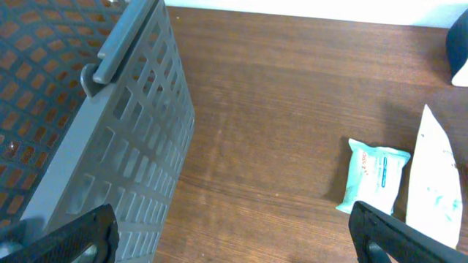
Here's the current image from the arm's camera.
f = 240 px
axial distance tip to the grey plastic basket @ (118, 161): 3.8 inches
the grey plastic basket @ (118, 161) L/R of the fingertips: Left
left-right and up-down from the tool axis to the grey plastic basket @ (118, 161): Left: 3.8 inches and down: 1.4 inches
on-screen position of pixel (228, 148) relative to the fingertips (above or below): Above
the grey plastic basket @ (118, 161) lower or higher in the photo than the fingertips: Higher
